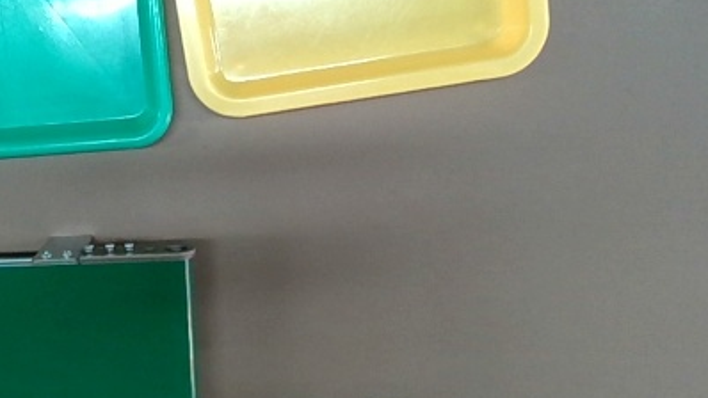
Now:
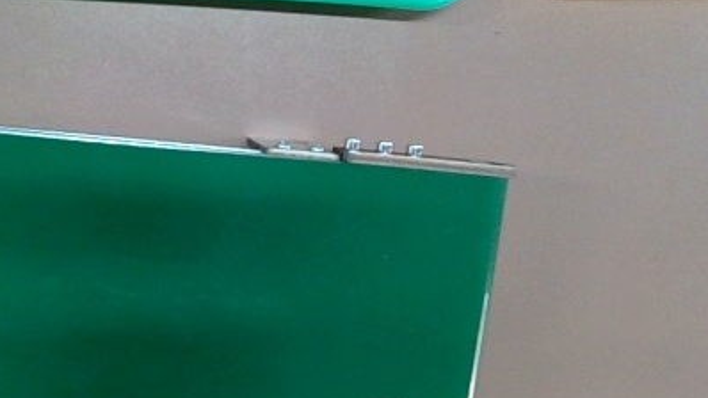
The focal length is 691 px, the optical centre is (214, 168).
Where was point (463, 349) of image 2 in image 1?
[180, 366]
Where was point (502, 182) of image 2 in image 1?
[182, 263]
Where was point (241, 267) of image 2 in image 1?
[30, 334]
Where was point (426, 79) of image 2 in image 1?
[161, 184]
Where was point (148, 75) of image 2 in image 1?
out of view
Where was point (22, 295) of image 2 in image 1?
out of view
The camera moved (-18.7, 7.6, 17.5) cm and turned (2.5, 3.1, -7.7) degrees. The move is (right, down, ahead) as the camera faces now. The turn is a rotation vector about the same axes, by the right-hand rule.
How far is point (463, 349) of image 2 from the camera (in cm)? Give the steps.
In image 1: (180, 366)
Lens distortion: small
With the camera's turn undone = (180, 366) rotated by (-2.5, -3.1, 7.7) degrees = (113, 391)
Parallax in x = 113 - 463 = -350 px
Pixels from centre = 113 - 214 = -101 px
Depth = (focal length * move right - pixels from centre * move ahead) / parallax = (691 * (-18.7) - (-101) * 17.5) / (-350) = (-12921.7 - (-1767.5)) / (-350) = -11154.2 / (-350) = 31.9 cm
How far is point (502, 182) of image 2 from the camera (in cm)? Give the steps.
In image 1: (182, 263)
Lens distortion: small
With the camera's turn undone = (182, 263) rotated by (-2.5, -3.1, 7.7) degrees = (130, 287)
Parallax in x = 130 - 502 = -372 px
Pixels from centre = 130 - 214 = -84 px
Depth = (focal length * move right - pixels from centre * move ahead) / parallax = (691 * (-18.7) - (-84) * 17.5) / (-372) = (-12921.7 - (-1470)) / (-372) = -11451.7 / (-372) = 30.8 cm
